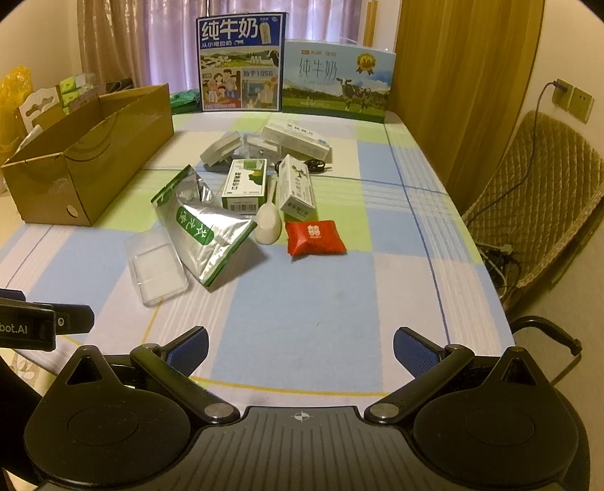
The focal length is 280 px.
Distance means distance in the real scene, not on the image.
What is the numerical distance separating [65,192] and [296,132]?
0.407 m

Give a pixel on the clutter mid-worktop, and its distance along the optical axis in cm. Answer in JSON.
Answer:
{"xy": [302, 302], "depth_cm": 28.5}

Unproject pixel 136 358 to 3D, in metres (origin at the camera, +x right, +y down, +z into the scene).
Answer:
(-0.054, 0.032, 0.077)

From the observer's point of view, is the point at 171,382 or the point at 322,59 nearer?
the point at 171,382

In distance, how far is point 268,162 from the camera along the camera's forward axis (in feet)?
1.508

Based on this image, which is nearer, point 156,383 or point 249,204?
point 156,383

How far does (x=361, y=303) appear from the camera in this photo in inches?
11.36

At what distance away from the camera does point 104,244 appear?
1.052 ft

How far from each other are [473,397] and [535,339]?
2.828 ft

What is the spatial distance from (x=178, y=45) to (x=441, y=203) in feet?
5.634

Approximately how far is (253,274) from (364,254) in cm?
13.5

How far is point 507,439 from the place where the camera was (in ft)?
0.124

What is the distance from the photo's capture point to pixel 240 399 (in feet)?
0.698

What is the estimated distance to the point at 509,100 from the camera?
2.161 ft

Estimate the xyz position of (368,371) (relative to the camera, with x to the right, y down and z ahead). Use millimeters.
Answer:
(60, 99, 237)

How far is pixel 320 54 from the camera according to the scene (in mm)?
546

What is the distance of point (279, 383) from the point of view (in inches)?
8.88

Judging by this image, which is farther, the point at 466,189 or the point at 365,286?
the point at 466,189
